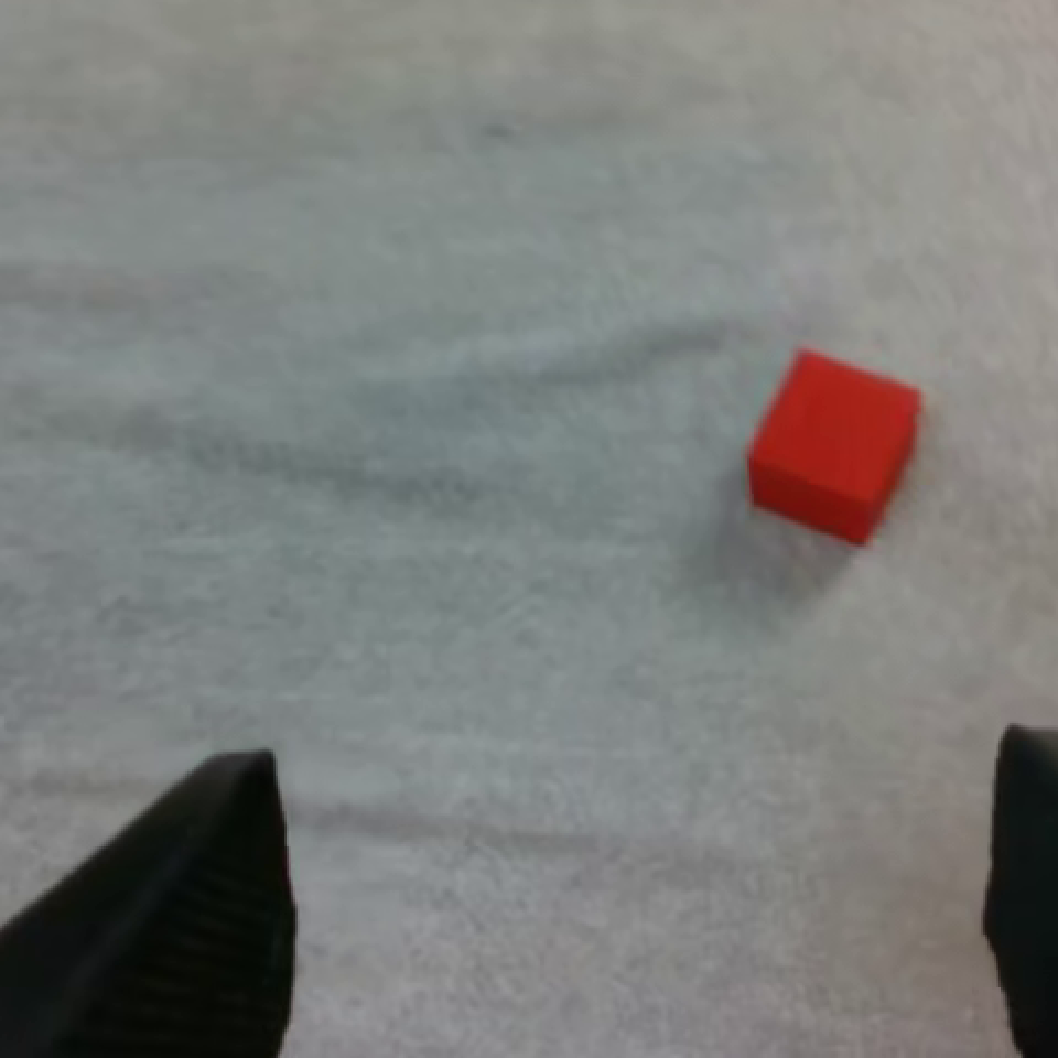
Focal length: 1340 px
Does the red cube measure less than 0.8 inches from side to side?
A: No B: Yes
Answer: A
How far does the red cube lie from the point of view of this shot?
A: 15.4 inches B: 7.4 inches
Answer: A
